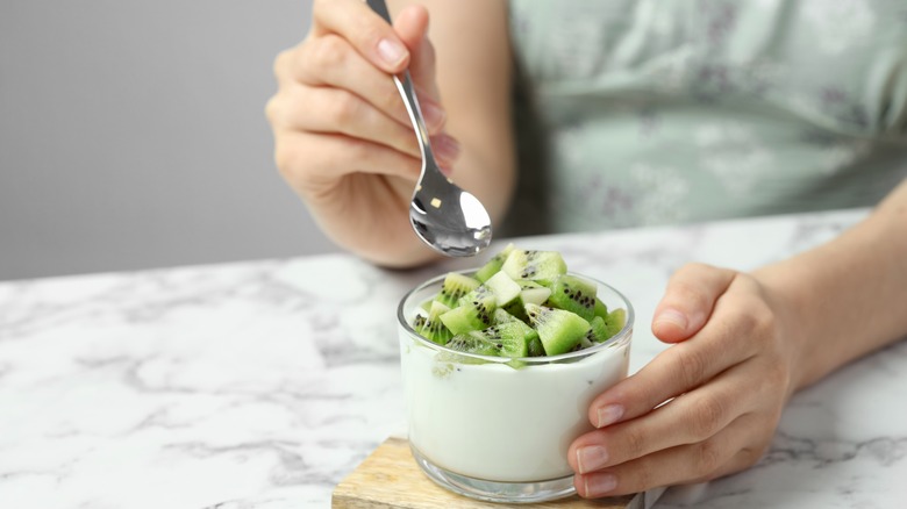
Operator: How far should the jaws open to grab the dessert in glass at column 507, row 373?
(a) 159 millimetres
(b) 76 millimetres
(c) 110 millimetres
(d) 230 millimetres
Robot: c
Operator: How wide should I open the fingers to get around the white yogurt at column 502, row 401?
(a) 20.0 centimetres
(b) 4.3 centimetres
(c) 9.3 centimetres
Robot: c
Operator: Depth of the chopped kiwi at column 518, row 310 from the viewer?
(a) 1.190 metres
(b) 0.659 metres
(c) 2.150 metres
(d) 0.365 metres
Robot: b
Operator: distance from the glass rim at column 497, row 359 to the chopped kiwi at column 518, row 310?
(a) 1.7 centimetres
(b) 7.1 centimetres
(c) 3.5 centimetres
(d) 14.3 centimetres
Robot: c
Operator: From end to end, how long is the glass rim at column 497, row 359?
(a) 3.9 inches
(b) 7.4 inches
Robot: a
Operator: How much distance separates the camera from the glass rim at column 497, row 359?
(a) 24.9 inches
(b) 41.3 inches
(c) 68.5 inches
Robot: a
